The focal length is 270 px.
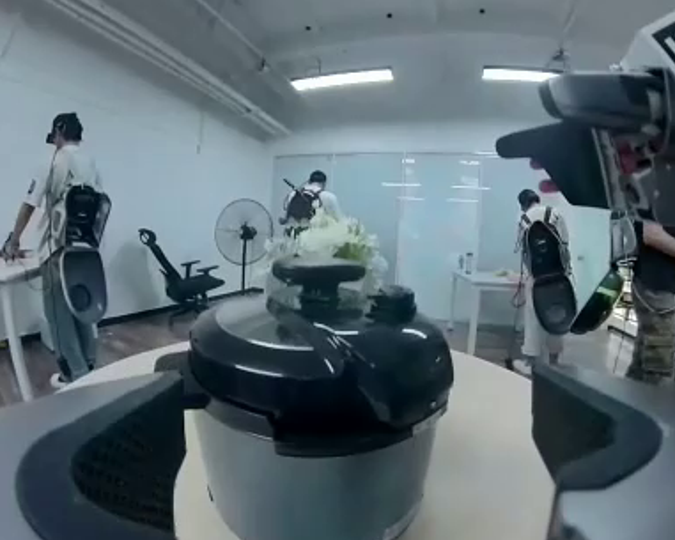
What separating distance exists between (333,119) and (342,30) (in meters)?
1.378

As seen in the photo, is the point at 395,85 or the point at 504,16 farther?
the point at 395,85

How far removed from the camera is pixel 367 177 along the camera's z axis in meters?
3.763

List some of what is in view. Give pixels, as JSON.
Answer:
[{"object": "cooker", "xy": [319, 438]}]

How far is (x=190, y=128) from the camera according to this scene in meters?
2.899

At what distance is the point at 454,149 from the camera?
327.8cm

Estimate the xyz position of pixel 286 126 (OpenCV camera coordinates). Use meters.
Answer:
(-0.889, -2.330, 4.029)

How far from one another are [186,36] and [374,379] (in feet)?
13.233

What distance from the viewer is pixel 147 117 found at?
2361 mm

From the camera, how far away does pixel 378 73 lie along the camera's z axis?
7.717 feet

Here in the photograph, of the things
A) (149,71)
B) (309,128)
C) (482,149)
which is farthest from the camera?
(309,128)

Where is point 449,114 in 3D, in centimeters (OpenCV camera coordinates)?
(155.3, -223.4, 322.1)

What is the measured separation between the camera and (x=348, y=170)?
3851mm

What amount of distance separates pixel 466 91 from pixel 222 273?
4411mm

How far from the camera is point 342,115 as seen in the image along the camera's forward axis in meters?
3.770

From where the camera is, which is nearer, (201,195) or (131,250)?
(131,250)

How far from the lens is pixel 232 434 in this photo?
0.168 m

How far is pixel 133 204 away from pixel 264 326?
313.5cm
